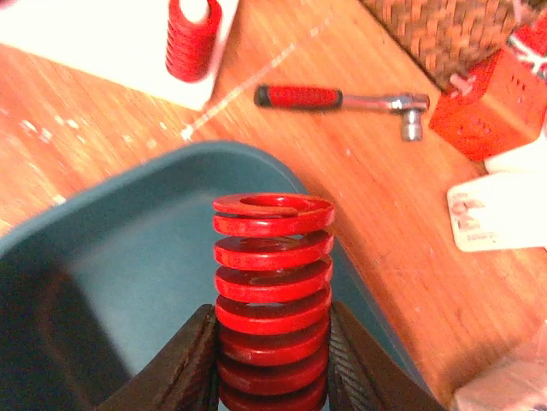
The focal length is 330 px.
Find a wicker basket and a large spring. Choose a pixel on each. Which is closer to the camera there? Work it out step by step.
Wicker basket: pixel (447, 34), depth: about 26.4 cm
Large spring: pixel (272, 280), depth: about 7.2 cm
Depths: 7.2 < 26.4
Closer to the camera: large spring
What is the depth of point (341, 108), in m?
0.275
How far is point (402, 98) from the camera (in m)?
0.269
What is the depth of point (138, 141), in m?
0.218
